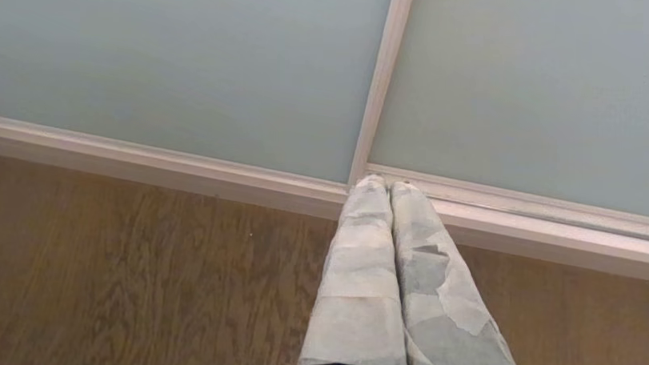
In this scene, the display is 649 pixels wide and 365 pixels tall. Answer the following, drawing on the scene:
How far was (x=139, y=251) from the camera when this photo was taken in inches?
29.62

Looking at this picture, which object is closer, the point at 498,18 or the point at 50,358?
the point at 498,18

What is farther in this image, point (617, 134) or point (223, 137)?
point (223, 137)

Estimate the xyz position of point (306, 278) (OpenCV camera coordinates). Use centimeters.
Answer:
(-2.6, 14.3, 74.9)

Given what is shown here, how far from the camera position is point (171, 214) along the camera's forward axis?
78.4 cm

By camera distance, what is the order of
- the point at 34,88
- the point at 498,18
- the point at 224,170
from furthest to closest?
the point at 224,170
the point at 34,88
the point at 498,18

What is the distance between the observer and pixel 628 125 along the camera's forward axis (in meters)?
0.54

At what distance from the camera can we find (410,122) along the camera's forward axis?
1.921 ft

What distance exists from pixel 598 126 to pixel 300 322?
436 mm

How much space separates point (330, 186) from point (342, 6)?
336mm

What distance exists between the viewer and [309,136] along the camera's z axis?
637mm

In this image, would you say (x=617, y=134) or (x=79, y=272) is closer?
(x=617, y=134)

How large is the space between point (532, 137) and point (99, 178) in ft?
2.06

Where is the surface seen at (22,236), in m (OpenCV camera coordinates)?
(-0.441, 0.079, 0.748)

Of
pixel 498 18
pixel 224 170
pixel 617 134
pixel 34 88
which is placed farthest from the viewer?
pixel 224 170

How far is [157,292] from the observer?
2.381 feet

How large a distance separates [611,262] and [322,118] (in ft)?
1.74

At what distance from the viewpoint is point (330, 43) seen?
1.603 feet

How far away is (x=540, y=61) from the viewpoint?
1.569 feet

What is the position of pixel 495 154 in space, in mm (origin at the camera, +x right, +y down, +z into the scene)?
(210, -33, 624)

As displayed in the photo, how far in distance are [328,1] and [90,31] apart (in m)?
0.26

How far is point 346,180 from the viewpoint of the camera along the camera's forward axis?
0.71 m

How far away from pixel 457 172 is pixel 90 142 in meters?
0.52
